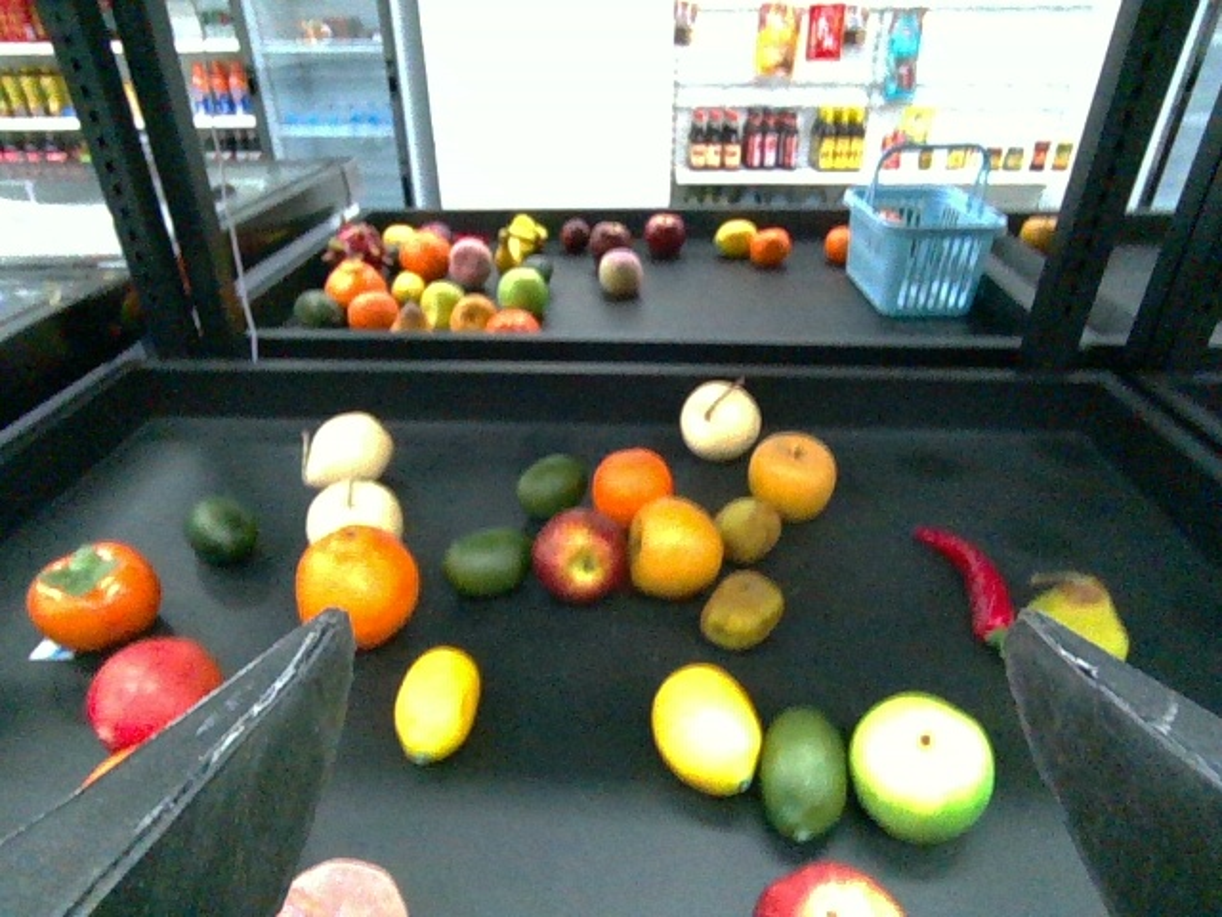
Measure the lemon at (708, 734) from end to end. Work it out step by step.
True span ≈ 9.0 cm
Edges: (678, 672), (737, 791)
Span in pixels = sqrt((737 - 678)^2 + (791 - 672)^2) = 133 px
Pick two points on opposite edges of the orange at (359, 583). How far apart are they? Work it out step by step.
True span ≈ 10.0 cm
Edges: (303, 557), (414, 609)
Span in pixels = sqrt((414 - 303)^2 + (609 - 557)^2) = 123 px
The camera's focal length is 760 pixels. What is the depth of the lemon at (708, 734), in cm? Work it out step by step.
Depth = focal length * true span / span in pixels = 760 * 9.0 / 133 = 51.4 cm
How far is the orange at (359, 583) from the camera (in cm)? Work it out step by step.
Depth = focal length * true span / span in pixels = 760 * 10.0 / 123 = 61.8 cm
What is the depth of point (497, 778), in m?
0.536
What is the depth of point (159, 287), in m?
1.040
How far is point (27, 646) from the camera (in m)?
0.637
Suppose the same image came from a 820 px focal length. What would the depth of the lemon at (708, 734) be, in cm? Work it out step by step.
Depth = focal length * true span / span in pixels = 820 * 9.0 / 133 = 55.5 cm
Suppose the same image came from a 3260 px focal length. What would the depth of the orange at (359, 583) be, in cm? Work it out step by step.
Depth = focal length * true span / span in pixels = 3260 * 10.0 / 123 = 265.0 cm
